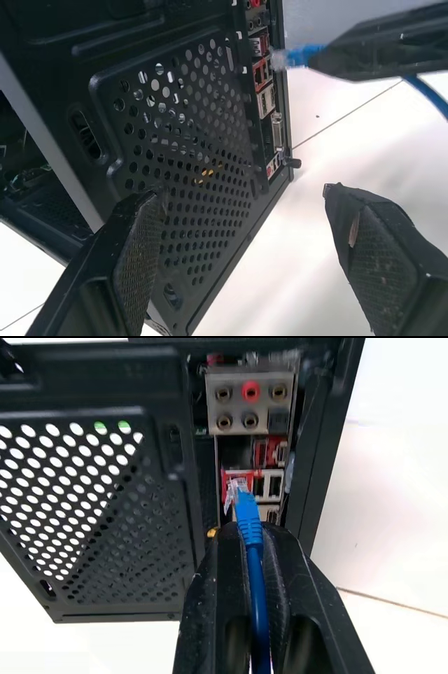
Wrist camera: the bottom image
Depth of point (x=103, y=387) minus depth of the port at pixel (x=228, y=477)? -3.2 centimetres
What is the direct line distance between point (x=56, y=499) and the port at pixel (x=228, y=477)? 9.0 centimetres
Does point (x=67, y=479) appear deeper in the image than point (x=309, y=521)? no
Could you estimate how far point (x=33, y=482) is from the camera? 13.4 centimetres
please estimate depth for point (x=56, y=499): 14.2 centimetres
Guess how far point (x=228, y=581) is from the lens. 6.3 centimetres
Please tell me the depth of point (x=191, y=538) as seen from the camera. 16.3 centimetres
